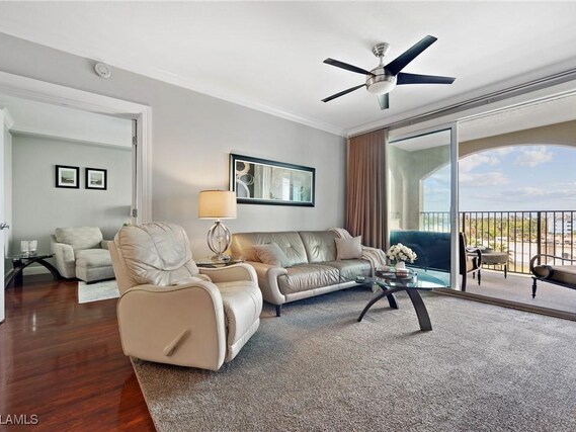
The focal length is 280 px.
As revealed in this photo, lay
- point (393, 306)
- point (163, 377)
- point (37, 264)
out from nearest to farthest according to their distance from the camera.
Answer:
point (163, 377), point (393, 306), point (37, 264)

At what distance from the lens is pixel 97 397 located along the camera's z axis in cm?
158

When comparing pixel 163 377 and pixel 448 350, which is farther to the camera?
pixel 448 350

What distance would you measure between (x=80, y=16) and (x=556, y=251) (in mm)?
7231

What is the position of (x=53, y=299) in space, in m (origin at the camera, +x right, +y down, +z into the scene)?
(-2.86, 1.02, 3.46)

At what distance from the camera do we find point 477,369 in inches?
71.8

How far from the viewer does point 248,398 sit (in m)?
1.54

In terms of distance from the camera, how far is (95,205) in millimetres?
5538

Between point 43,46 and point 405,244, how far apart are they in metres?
4.75

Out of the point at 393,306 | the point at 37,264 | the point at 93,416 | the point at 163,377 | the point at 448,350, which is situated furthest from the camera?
the point at 37,264

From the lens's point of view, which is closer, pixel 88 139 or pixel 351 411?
pixel 351 411

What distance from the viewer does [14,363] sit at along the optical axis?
1941 millimetres

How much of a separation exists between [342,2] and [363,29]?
365 mm

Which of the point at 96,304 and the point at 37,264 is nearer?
the point at 96,304

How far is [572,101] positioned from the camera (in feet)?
12.2

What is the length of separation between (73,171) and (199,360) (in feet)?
17.4

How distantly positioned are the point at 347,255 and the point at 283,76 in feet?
7.98

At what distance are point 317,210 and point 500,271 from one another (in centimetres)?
388

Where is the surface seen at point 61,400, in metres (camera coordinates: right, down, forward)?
(-1.24, 1.01, 1.56)

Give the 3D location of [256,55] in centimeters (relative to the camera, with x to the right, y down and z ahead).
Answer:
(-30, -155, 269)

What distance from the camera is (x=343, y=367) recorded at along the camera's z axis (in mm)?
1858

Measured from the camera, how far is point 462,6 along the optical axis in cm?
203

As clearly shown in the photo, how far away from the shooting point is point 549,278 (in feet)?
10.5
